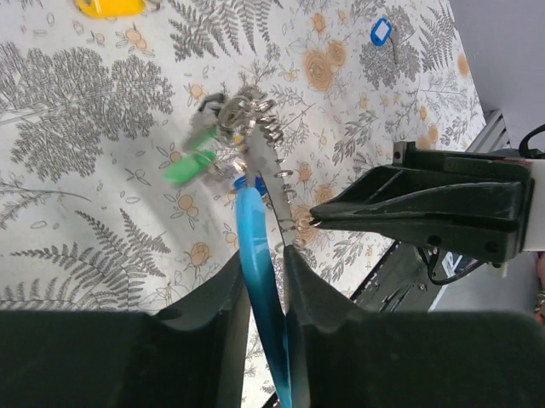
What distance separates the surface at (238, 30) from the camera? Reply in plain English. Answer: Maybe 0.303 meters.
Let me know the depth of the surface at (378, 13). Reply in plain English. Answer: Depth: 0.434 meters.
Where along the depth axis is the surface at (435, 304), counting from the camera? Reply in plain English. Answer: Estimated at 0.482 meters.
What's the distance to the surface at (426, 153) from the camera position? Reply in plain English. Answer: The depth is 0.248 meters.
